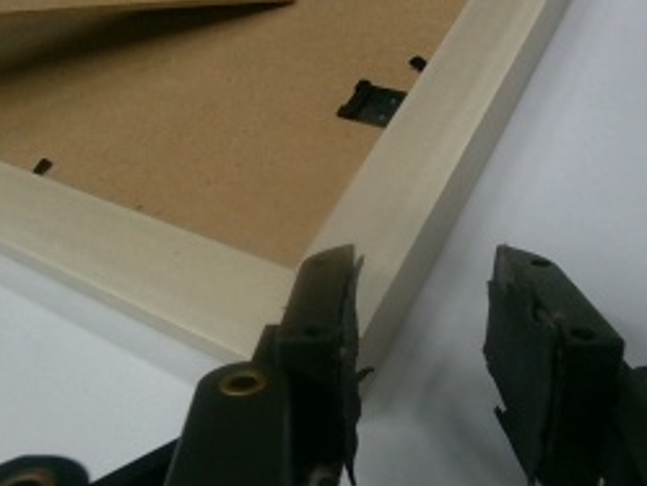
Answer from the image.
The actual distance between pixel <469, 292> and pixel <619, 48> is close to 9.7 centimeters.
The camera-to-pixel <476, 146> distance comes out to 14.0 centimeters.
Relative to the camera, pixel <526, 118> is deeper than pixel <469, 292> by 2.7 centimeters.
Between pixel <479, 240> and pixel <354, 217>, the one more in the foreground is pixel <354, 217>.
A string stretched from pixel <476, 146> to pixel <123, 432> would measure 11.2 centimeters.
